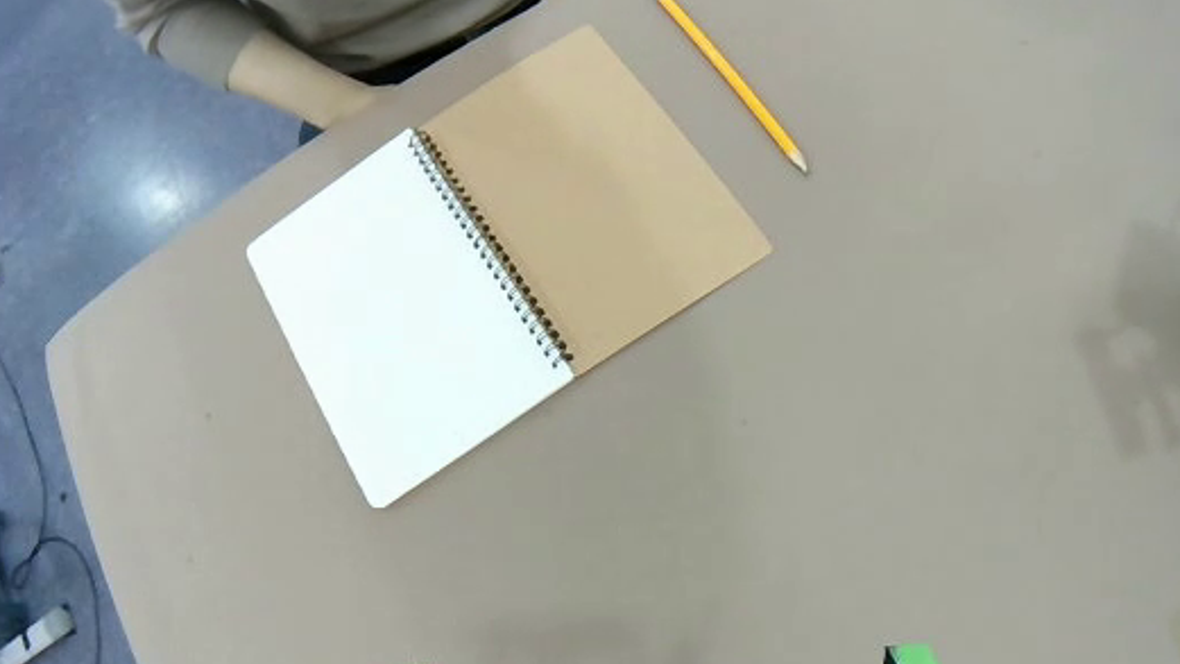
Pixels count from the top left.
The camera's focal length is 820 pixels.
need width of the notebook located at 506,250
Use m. 0.280 m.
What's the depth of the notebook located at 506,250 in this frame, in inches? 19.3 in.
